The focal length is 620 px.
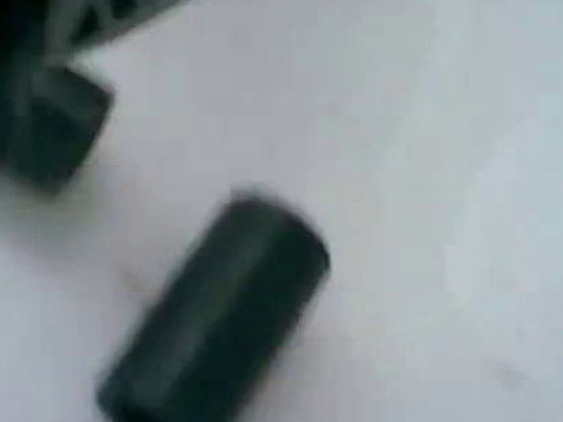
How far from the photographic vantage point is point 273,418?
0.245 metres

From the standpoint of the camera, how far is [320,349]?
9.34 inches

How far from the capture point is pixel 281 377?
0.785 ft

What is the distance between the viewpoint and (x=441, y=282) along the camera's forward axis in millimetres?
232
